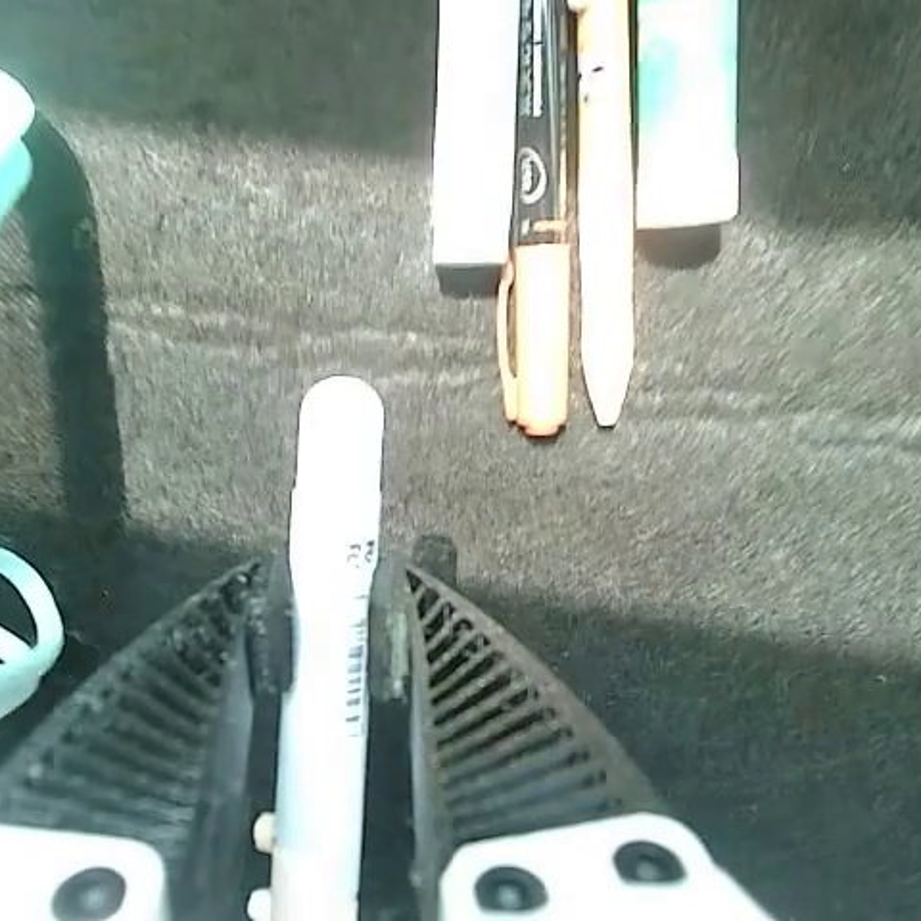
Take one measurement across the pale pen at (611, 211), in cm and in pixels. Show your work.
Physical span: about 1.3 cm
Edge pixels: (579, 213), (634, 211)
Span in the image = sqrt((634 - 579)^2 + (213 - 211)^2) = 55 px
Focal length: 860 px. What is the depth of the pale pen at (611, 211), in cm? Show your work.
Depth = focal length * physical span / span in the image = 860 * 1.3 / 55 = 20.3 cm
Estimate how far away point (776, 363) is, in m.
0.21
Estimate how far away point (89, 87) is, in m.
0.20
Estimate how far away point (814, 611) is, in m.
0.21
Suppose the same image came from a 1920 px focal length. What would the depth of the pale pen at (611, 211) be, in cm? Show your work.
Depth = focal length * physical span / span in the image = 1920 * 1.3 / 55 = 45.4 cm
